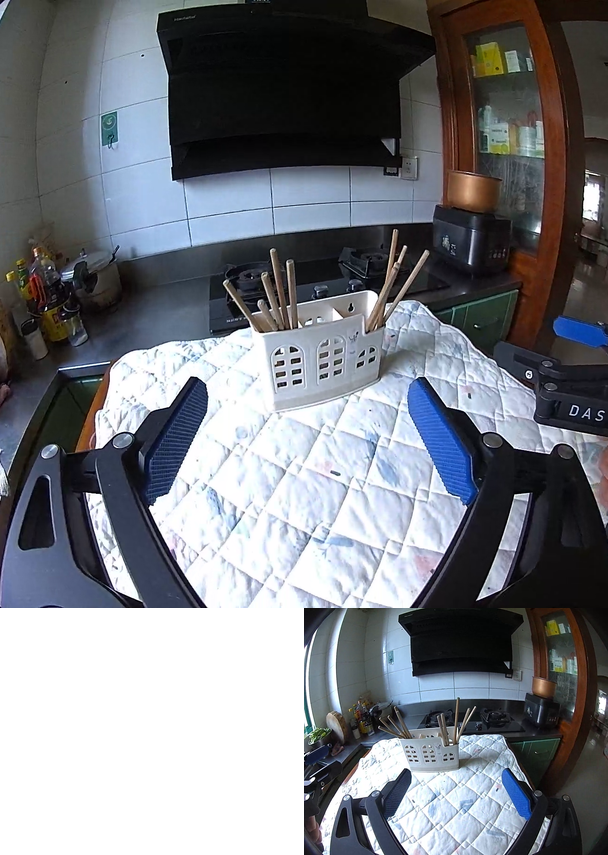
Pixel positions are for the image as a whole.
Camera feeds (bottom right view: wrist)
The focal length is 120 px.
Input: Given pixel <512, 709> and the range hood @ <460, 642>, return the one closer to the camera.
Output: The range hood @ <460, 642> is in front.
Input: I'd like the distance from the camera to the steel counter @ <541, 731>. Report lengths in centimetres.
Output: The depth is 68.0cm.
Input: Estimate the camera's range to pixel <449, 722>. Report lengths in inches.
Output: 33.0in, roughly.
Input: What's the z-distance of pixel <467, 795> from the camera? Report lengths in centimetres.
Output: Estimated at 31.2cm.
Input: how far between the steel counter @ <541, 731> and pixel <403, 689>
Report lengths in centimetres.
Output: Around 126.1cm, point to point.
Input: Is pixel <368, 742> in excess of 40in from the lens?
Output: No
